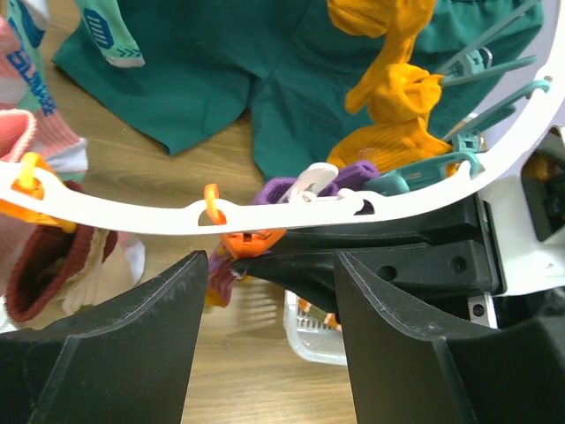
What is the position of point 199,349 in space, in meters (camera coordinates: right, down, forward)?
(-0.113, 0.177, 0.457)

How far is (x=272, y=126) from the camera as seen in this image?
559mm

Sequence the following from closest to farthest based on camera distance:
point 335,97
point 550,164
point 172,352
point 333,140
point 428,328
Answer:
point 428,328
point 172,352
point 550,164
point 335,97
point 333,140

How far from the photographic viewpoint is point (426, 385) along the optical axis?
0.188 feet

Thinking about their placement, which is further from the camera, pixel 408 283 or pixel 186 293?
pixel 408 283

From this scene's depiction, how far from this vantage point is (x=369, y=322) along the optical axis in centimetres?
9.1

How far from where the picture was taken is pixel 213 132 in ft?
1.837

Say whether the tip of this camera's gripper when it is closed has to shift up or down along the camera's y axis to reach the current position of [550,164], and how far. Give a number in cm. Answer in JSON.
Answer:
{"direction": "up", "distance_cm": 4.1}

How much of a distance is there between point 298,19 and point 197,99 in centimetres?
21.8

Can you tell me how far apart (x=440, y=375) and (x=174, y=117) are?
544 mm

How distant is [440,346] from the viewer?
0.049 metres

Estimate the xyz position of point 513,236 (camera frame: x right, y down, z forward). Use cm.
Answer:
(10.8, 1.0, 16.2)

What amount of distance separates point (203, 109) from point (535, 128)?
48.0cm

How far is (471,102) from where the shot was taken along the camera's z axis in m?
0.433

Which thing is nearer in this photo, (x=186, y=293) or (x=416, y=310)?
(x=416, y=310)

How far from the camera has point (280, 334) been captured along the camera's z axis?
1.668 ft

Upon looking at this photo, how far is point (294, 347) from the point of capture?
0.403m

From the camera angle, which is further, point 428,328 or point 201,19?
point 201,19

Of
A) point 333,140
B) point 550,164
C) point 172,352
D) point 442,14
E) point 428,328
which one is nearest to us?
point 428,328

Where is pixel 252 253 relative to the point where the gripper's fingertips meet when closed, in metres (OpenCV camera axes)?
(-0.010, 0.000, 0.029)

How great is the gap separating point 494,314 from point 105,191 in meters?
0.475

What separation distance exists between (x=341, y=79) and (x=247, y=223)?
400 millimetres

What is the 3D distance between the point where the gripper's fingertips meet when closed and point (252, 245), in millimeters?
23

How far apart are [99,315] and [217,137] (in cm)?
51.7

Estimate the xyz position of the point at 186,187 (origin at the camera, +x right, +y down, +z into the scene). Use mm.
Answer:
(-148, -43, 523)

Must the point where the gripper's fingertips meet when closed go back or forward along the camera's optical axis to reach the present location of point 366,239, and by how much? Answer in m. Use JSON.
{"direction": "forward", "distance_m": 0.027}

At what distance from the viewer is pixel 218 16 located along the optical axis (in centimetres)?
44.4
